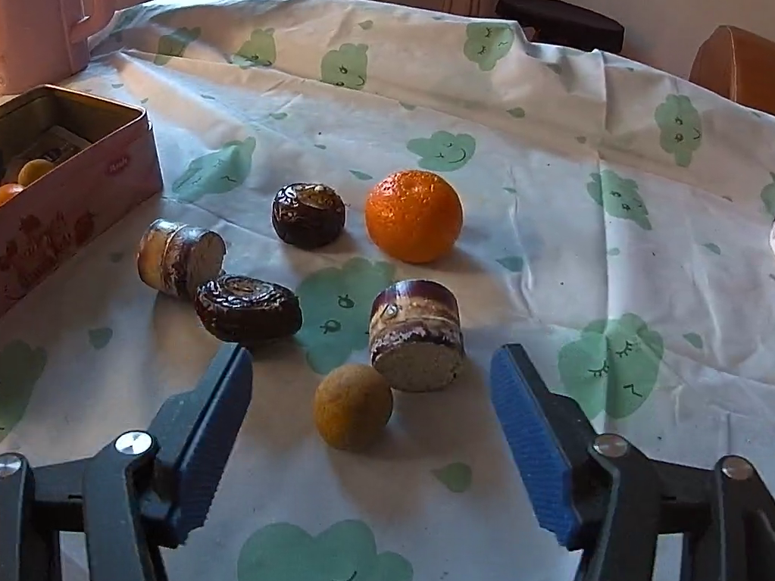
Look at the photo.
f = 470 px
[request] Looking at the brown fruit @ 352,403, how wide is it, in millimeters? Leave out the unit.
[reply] 25
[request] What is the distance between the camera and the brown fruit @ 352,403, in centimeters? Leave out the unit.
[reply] 13.8
